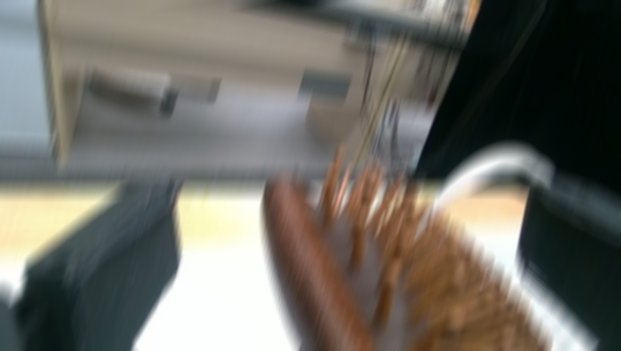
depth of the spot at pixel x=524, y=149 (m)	1.4
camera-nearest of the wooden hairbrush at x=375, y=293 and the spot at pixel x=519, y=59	wooden hairbrush at x=375, y=293
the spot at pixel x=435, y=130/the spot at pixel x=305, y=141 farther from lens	spot at pixel x=305, y=141
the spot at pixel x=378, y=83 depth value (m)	1.5
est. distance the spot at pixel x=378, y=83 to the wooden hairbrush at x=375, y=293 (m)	1.5
